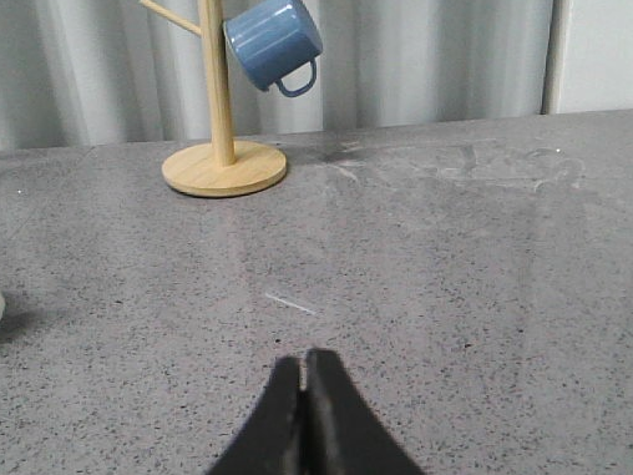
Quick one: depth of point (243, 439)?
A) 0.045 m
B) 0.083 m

B) 0.083 m

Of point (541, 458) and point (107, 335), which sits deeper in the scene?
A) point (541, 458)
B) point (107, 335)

B) point (107, 335)

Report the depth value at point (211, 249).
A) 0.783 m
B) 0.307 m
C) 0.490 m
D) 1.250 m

C) 0.490 m

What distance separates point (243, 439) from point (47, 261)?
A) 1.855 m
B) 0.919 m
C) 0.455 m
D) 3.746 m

C) 0.455 m

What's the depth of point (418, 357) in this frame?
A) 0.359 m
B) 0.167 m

A) 0.359 m

